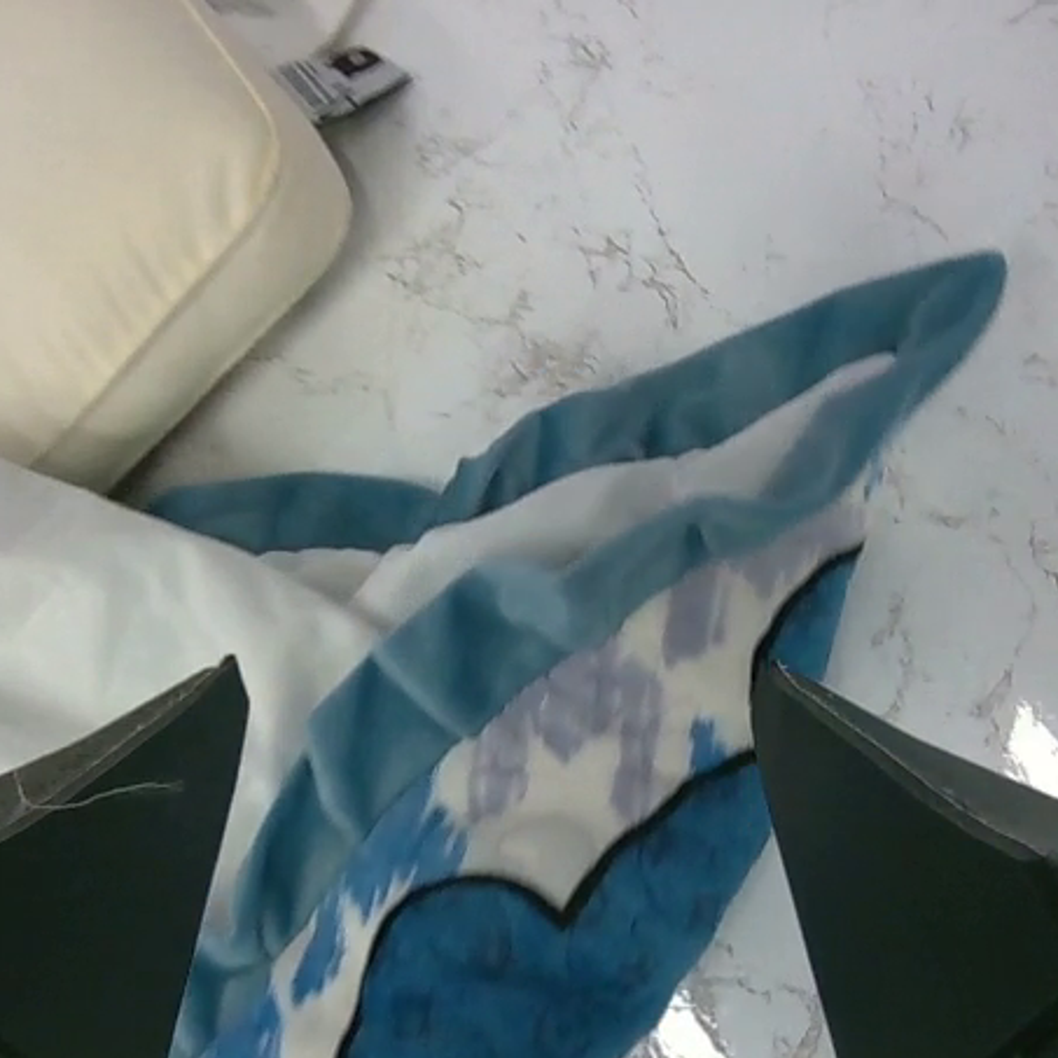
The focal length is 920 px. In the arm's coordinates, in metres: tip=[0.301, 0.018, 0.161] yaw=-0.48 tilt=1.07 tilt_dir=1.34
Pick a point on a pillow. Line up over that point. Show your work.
Pillow: at (45, 211)
Where the gripper would land: (661, 695)
Error right in the picture ≈ -0.205 m
Error up in the picture ≈ 0.172 m
Picture right, in the arm's axes = (cos(yaw), sin(yaw)) = (cos(-0.48), sin(-0.48)) = (0.887, -0.462)
Picture up, in the arm's axes = (-sin(yaw), cos(yaw)) = (0.462, 0.887)
Move = error right × picture right + error up × picture up = -0.205 × (0.887, -0.462) + 0.172 × (0.462, 0.887) = (-0.102, 0.247) m
Target = tip + move = (0.301, 0.018) + (-0.102, 0.247) = (0.199, 0.265) m
Distance to move = √((-0.102)² + 0.247²) = 0.267 m
Lined up to begin with (within 0.02 m)? 0.267 ≥ 0.02, so no
